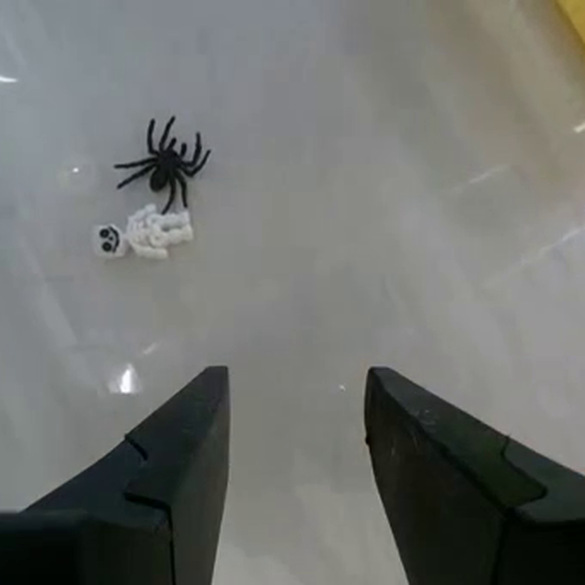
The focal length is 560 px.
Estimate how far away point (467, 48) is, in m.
0.22
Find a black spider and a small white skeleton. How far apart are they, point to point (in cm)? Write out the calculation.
Black spider: at (168, 163), depth: about 20.4 cm
Small white skeleton: at (156, 231), depth: about 19.3 cm
Offset across the image: about 2.7 cm
Depth offset = 20.4 - 19.3 = 1.1 cm
Distance = sqrt(offset across the image^2 + depth offset^2) = sqrt(2.7^2 + 1.1^2) = 2.9 cm
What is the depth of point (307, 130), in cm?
21.0
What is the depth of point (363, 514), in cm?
19.4
